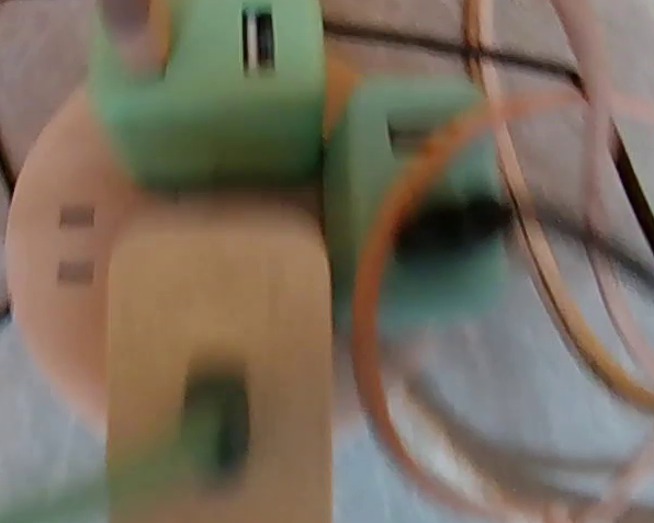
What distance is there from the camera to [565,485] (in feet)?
0.62

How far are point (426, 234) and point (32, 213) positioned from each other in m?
0.10

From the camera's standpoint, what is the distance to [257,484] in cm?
9.9

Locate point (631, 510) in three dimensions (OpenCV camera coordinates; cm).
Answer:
(9.0, 7.2, 18.9)

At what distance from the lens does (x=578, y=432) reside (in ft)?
0.62

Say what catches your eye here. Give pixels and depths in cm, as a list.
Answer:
- plug (218, 395): 9.8 cm
- round socket (43, 273): 15.7 cm

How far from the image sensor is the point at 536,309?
0.638 feet

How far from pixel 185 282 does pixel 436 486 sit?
0.356 feet

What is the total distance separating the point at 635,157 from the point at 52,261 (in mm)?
165

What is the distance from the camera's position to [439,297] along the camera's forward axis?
11.8cm

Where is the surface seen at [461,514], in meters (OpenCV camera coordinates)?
(0.037, 0.067, 0.184)

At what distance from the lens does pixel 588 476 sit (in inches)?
7.44

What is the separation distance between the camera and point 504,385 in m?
0.19

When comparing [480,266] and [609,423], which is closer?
[480,266]

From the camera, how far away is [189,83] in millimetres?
118

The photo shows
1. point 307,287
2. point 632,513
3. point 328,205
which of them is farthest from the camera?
point 632,513

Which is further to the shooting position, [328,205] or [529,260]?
[529,260]

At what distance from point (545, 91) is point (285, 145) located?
0.347 ft
